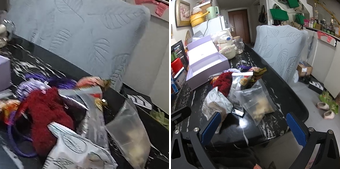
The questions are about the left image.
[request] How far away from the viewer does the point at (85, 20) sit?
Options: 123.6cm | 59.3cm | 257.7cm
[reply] 59.3cm
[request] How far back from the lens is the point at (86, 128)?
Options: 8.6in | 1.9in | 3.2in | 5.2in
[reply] 8.6in
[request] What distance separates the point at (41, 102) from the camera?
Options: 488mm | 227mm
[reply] 227mm
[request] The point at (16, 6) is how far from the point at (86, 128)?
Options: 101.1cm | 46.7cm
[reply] 101.1cm
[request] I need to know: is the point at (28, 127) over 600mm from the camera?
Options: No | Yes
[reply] No
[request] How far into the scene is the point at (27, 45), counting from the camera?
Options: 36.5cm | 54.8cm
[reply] 54.8cm
